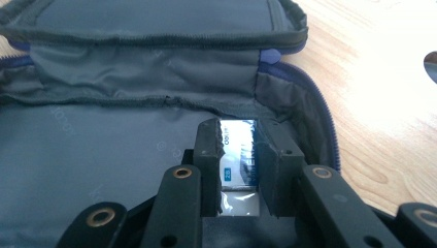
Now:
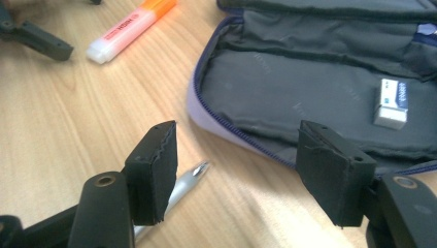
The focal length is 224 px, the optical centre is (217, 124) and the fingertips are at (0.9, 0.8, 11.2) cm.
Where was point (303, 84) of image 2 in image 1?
[116, 150]
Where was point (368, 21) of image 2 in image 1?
[200, 49]
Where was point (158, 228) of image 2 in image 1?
out of view
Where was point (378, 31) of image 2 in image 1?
[217, 61]
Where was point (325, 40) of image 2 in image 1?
[155, 77]
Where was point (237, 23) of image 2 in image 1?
[22, 65]
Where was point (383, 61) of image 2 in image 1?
[232, 98]
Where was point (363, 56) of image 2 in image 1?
[207, 93]
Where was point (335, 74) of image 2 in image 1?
[165, 127]
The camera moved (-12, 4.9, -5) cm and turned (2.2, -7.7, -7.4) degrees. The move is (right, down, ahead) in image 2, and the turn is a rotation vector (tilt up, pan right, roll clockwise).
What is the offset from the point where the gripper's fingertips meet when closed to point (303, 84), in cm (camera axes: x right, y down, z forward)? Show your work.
Match in image 1: (116, 150)
Lens distortion: small
Corrected for the turn = (116, 150) rotated by (-2.2, 7.7, 7.4) degrees = (147, 146)
Shift in x = 147 − 303 = -156 px
Pixels from centre = 147 − 217 = -70 px
Depth = (focal length × move right − pixels from centre × move ahead) ÷ shift = (224 × (-12) − (-70) × (-5)) ÷ (-156) = (-2688 − 350) ÷ (-156) = -3038 ÷ (-156) = 19.5 cm
Right of the camera = (x − centre x) × depth ÷ focal length = (303 − 217) × 19.5 ÷ 224 = 7.5 cm
Down from the camera = (y − centre y) × depth ÷ focal length = (84 − 124) × 19.5 ÷ 224 = -3.5 cm
From the fingertips = (right, down, depth) − fingertips = (7.5, -3.5, 19.5) − (0.9, 0.8, 11.2) = (6.6, -4.3, 8.3) cm
Is that point where the fingertips would close? no
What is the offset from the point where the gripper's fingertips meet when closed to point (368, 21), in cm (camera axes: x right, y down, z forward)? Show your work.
Match in image 1: (200, 49)
Lens distortion: small
Corrected for the turn = (200, 49) rotated by (-2.2, 7.7, 7.4) degrees = (239, 59)
Shift in x = 239 − 368 = -129 px
Pixels from centre = 239 − 217 = 22 px
Depth = (focal length × move right − pixels from centre × move ahead) ÷ shift = (224 × (-12) − 22 × (-5)) ÷ (-129) = (-2688 − (-110)) ÷ (-129) = -2578 ÷ (-129) = 20.0 cm
Right of the camera ≈ 13.6 cm
Down from the camera ≈ -9.3 cm
From the fingertips = (right, down, depth) − fingertips = (13.6, -9.3, 20.0) − (0.9, 0.8, 11.2) = (12.7, -10.1, 8.8) cm
Is that point where the fingertips would close? no
